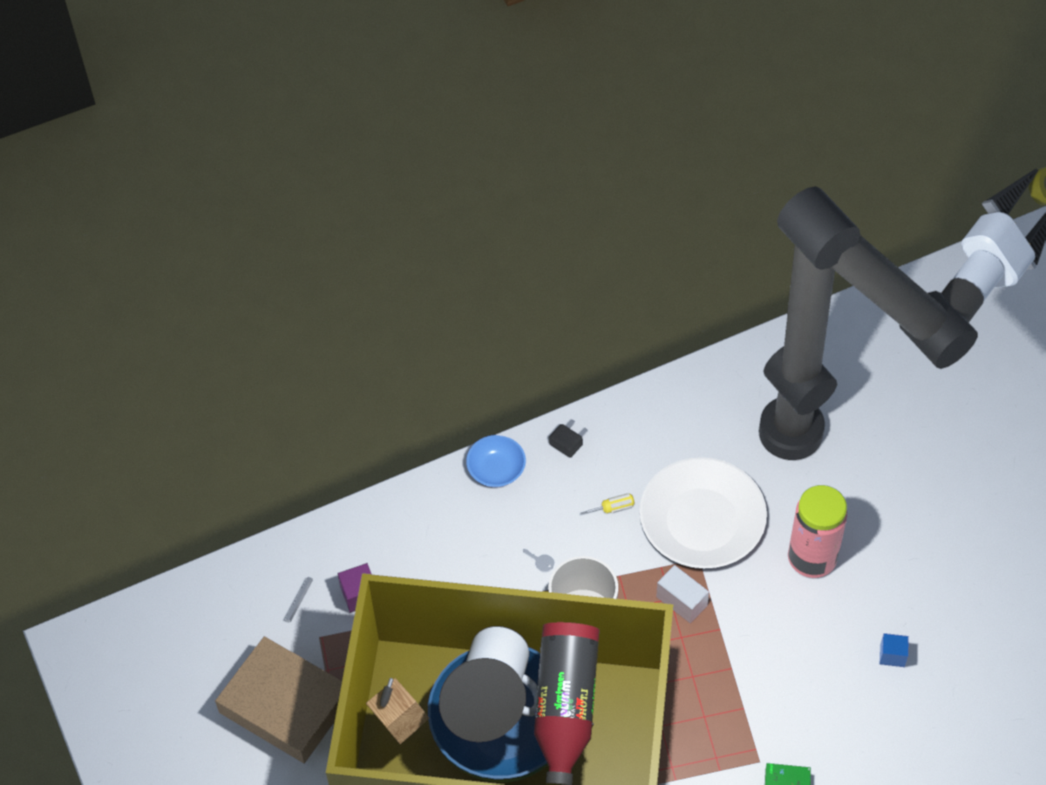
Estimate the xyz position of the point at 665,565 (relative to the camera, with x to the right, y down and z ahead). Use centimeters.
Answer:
(18.7, 22.7, 272.0)

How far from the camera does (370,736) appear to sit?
2.595m

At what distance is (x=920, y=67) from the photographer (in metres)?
4.088

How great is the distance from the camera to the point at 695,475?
9.113 ft

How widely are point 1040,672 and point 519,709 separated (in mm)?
676

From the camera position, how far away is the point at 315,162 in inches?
157.00

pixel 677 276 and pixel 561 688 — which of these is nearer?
pixel 561 688

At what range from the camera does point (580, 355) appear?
3737mm

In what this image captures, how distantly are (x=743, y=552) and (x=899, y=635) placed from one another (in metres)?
0.227

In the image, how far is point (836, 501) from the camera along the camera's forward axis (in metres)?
2.605

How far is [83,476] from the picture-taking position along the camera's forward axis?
3.620m

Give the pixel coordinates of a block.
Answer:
[893,650]

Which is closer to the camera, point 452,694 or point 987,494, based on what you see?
point 452,694

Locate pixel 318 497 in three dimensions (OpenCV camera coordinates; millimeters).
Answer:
(-353, 182, 3588)

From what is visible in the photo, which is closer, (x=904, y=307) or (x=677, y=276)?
(x=904, y=307)

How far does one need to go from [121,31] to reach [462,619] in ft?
6.641

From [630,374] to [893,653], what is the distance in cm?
119.2

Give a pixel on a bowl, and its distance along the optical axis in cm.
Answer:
(496, 460), 280.7 cm

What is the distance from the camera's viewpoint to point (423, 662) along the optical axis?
2648mm
